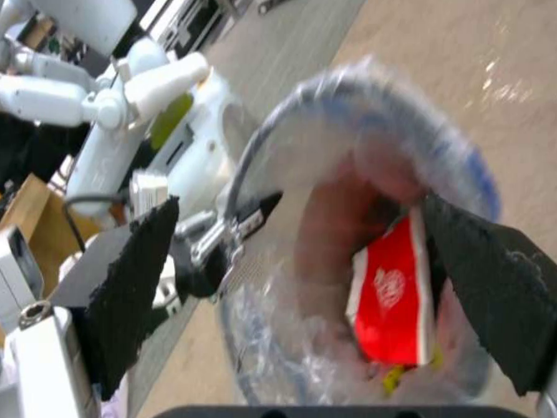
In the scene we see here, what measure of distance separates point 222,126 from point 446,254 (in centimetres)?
97.0

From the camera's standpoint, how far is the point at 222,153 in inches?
39.56

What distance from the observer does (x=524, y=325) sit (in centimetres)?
7.6

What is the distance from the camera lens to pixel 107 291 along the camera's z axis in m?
0.077

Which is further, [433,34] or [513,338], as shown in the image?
[433,34]

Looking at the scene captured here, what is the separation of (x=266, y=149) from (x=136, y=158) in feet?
3.175

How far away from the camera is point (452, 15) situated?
31.66 inches

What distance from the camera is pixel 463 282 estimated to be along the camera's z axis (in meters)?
0.099

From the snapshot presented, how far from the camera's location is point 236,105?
1.091 meters

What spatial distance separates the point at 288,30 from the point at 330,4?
0.251 meters

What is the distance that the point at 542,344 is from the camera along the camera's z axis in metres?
0.071

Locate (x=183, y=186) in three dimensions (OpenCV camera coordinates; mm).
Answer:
(-308, -54, 980)

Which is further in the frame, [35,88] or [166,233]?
[35,88]

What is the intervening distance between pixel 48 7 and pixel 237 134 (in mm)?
600

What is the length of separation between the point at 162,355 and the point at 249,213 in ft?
2.667

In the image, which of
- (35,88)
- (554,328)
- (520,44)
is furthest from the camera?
(35,88)

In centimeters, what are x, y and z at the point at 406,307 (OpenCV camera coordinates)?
(14.8, 8.6, 34.8)

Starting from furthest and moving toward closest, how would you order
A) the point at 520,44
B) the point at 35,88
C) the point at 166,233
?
the point at 35,88 → the point at 520,44 → the point at 166,233

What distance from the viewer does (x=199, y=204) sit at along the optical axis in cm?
100.8

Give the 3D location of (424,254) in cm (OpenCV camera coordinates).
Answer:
(17.5, 4.0, 36.1)

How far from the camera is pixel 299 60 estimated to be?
1.285 meters

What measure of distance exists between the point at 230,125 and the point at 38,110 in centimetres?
52.9

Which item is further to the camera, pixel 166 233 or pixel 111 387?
pixel 166 233
